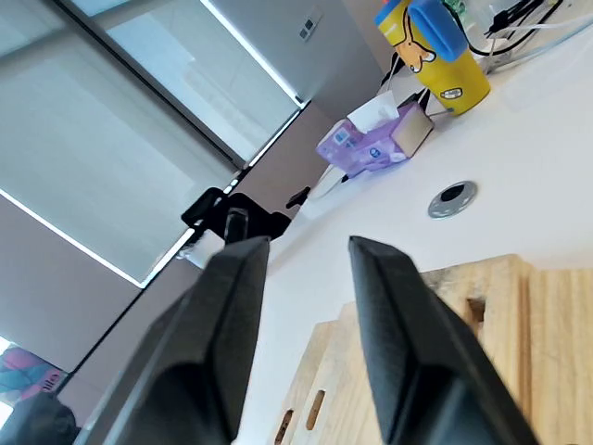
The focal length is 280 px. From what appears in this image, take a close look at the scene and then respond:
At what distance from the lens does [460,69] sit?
16.80 inches

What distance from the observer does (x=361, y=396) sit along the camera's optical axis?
0.206 metres

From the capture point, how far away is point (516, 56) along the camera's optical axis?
1.470 feet

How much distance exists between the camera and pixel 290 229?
0.833m

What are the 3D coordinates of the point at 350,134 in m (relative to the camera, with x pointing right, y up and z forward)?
(0.108, 0.220, 0.611)

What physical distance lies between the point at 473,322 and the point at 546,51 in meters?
0.447

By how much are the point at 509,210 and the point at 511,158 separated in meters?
0.083

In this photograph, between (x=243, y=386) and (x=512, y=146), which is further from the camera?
(x=512, y=146)

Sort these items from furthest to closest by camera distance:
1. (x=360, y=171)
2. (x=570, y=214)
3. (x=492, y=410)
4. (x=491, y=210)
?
1. (x=360, y=171)
2. (x=491, y=210)
3. (x=570, y=214)
4. (x=492, y=410)

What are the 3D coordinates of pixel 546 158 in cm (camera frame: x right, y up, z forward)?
(22.5, 7.1, 25.8)

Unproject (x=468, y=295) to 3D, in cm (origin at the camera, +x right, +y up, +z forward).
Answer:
(11.5, -4.1, 19.3)

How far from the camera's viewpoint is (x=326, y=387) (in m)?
0.242

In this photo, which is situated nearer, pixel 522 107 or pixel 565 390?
pixel 565 390

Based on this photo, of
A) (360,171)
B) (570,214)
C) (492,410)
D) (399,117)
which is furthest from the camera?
(360,171)

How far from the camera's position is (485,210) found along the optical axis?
0.896 ft

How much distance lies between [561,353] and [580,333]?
0.014 m

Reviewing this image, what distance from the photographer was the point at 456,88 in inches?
17.41

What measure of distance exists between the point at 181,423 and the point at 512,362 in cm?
16.2

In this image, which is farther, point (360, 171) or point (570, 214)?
point (360, 171)

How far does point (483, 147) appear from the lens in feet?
1.150

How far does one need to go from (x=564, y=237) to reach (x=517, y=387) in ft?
0.401

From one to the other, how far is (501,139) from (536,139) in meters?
0.048

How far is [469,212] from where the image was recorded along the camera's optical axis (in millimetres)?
290
